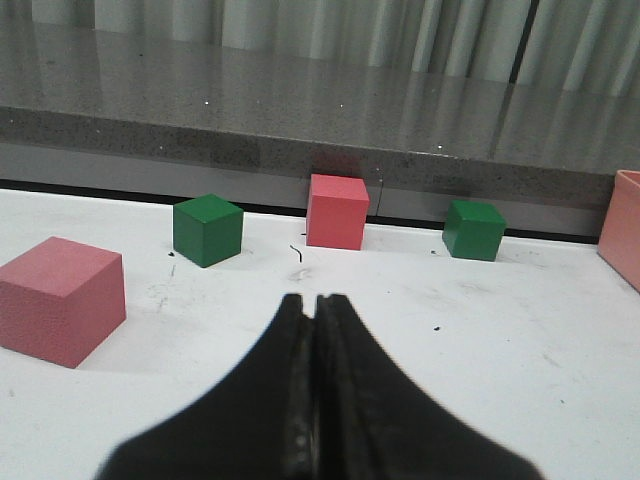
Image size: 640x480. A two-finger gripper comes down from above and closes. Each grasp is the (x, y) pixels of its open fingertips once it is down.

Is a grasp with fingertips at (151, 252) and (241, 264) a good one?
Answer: No

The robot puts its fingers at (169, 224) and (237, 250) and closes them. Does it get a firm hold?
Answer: Yes

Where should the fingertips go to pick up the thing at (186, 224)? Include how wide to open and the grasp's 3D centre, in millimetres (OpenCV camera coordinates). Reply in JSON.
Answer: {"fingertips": [[168, 226], [250, 236]], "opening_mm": 81, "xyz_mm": [-111, 14, 490]}

